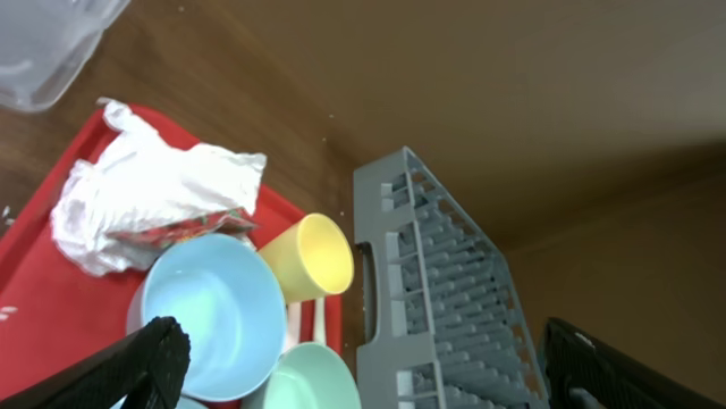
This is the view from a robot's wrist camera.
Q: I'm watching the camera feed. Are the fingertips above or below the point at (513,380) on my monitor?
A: Above
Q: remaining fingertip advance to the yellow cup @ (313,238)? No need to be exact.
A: 9 inches
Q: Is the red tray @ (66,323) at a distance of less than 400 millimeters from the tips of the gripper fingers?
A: Yes
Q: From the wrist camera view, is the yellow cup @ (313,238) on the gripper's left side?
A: Yes
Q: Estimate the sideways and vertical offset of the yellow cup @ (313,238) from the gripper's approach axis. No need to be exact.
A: 2 inches to the left; 4 inches down
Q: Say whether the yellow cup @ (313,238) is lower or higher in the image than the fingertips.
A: Higher
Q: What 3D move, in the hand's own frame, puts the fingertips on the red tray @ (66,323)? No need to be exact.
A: 7 inches to the left; 4 inches down; 4 inches forward
